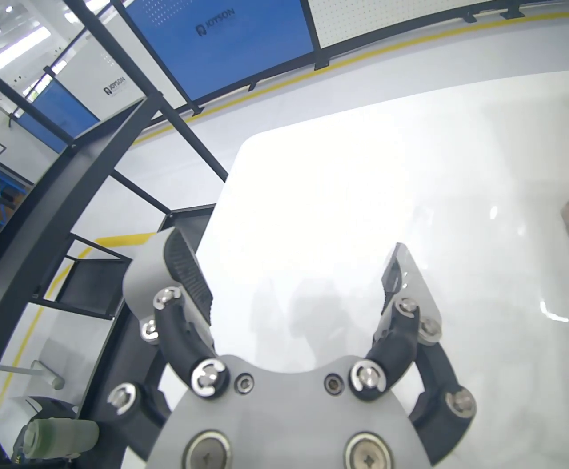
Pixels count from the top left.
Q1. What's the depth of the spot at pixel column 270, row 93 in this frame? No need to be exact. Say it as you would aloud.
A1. One hundred ninety-four centimetres.

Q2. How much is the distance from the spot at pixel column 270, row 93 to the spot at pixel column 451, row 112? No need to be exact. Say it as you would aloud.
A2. Two hundred ten centimetres.

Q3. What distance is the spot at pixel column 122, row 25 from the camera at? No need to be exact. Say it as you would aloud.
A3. One hundred seventy-one centimetres.

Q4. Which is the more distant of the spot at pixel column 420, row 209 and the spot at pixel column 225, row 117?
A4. The spot at pixel column 225, row 117.

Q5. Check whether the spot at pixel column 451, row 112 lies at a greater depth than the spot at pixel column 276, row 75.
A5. No.

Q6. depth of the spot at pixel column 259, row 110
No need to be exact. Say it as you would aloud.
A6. One hundred eighty-five centimetres.

